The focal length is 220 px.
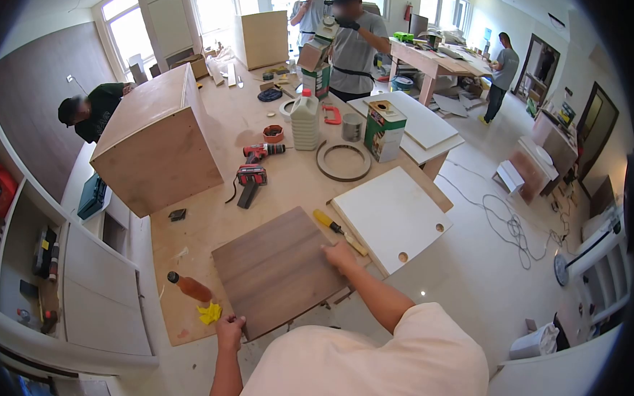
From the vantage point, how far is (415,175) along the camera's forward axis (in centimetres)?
90.5

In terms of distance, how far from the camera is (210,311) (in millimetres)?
579

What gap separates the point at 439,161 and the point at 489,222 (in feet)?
2.958

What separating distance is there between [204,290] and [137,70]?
137.72 inches

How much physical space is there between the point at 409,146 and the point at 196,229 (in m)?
1.081

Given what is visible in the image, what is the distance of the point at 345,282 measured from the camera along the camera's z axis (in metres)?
0.608

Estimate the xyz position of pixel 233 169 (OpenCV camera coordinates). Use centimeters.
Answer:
(-37.5, -13.1, 94.8)

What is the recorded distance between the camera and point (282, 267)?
0.630 meters

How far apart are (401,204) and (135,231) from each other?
2230 millimetres

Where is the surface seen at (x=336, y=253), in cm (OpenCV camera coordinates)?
(5.2, 14.8, 57.9)

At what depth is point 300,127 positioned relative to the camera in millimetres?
903

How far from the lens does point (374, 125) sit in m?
0.889

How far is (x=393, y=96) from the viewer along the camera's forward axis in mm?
1493

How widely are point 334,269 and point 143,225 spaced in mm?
1973

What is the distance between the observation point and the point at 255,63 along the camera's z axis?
61.46 inches

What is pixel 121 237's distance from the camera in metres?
1.404

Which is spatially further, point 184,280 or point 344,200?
point 344,200

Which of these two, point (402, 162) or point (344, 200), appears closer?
point (344, 200)

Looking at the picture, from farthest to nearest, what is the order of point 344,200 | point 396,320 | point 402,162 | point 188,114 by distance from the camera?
point 402,162
point 344,200
point 188,114
point 396,320

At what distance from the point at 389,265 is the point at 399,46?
9.386 ft

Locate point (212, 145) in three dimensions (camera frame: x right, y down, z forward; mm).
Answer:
(-536, -277, 1041)

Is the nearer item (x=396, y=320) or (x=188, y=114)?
(x=396, y=320)

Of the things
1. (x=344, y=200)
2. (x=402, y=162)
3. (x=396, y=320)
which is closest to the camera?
(x=396, y=320)
